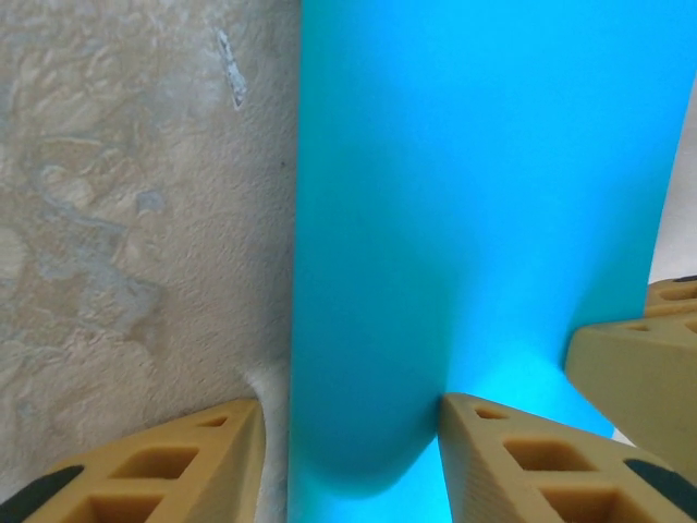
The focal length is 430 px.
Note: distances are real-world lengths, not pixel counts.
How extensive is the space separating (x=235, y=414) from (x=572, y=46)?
0.09 m

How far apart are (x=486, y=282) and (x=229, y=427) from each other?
57 millimetres

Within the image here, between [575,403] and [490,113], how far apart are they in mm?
85

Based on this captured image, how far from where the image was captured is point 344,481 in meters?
0.10

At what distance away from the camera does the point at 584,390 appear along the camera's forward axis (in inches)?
4.09

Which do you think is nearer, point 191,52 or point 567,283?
point 191,52

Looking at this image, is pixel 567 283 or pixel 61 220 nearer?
pixel 61 220

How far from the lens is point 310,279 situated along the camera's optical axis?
0.07 metres

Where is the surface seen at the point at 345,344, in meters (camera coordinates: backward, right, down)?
(-0.081, 0.000, 0.016)

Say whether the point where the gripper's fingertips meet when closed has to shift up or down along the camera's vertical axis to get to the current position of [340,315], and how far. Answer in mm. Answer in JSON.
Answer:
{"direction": "up", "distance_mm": 24}

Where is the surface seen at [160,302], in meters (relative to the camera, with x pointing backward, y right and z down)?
(-0.076, -0.033, 0.008)

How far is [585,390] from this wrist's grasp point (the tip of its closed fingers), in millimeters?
59

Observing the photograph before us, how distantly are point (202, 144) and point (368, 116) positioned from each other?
0.093 feet

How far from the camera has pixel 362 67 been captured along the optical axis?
0.06 metres

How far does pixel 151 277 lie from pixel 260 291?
0.067ft

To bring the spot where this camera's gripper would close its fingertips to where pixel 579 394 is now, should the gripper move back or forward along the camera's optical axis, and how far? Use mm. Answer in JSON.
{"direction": "forward", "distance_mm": 20}

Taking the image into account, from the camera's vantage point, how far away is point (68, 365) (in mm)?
71

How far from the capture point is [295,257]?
7.4cm

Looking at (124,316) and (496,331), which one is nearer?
(124,316)

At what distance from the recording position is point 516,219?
83 mm

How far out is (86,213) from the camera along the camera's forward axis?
0.07 meters

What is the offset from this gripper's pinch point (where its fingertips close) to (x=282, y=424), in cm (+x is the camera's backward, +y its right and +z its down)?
(-0.5, -1.5, 0.4)

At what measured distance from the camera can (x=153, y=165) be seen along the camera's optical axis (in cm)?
6.8

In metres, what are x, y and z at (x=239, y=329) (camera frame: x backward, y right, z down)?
(-0.085, -0.021, 0.014)
